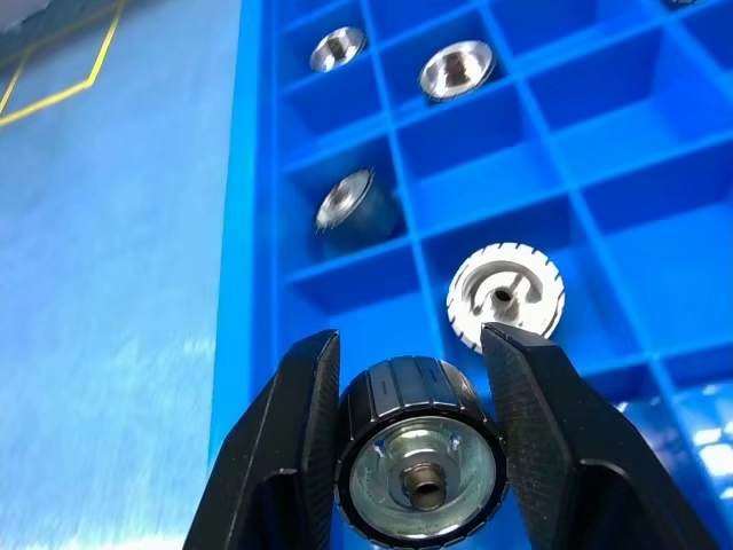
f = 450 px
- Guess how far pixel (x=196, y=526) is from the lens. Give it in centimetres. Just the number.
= 5.9
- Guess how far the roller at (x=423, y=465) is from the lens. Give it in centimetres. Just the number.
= 8.5
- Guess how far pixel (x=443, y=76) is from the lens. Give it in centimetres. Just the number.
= 19.9
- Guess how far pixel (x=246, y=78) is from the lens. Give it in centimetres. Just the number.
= 19.8
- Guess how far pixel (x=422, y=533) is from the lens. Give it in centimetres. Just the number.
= 8.9
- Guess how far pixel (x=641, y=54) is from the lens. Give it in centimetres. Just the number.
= 16.7
